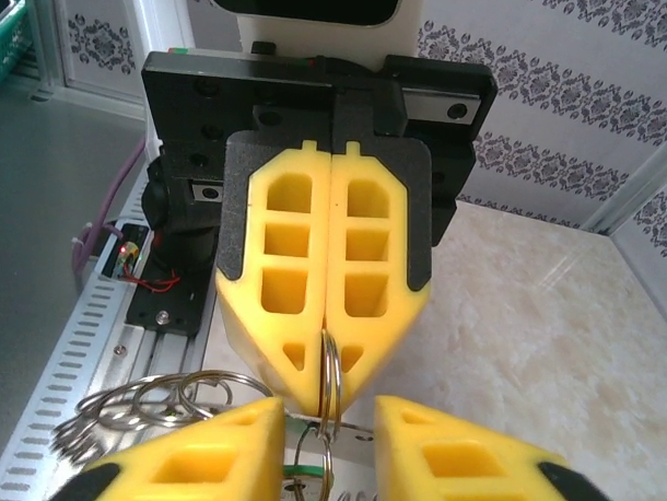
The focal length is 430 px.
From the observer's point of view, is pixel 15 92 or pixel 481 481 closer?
pixel 481 481

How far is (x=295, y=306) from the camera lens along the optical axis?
0.106 m

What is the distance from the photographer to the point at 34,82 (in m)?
0.621

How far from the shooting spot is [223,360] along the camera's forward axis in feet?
1.375

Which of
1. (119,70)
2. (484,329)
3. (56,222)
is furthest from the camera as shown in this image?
(119,70)

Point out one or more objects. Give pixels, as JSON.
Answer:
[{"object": "split ring", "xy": [330, 365]}]

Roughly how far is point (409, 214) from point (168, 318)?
1.235 ft

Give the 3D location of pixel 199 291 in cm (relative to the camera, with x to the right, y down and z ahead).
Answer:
(-14.3, 4.4, 45.7)

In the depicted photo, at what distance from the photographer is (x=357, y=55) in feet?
0.432

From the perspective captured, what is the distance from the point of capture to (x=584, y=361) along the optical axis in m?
0.575

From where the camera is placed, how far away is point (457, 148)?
0.142 m

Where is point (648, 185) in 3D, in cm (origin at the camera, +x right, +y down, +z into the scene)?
(59.2, -12.2, 80.8)

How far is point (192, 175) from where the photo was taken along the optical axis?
5.59 inches

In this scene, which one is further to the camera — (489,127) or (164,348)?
(489,127)

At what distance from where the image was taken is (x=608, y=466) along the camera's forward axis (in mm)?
472

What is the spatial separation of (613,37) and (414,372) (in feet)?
1.889

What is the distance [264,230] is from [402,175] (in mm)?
37

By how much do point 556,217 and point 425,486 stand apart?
3.109ft
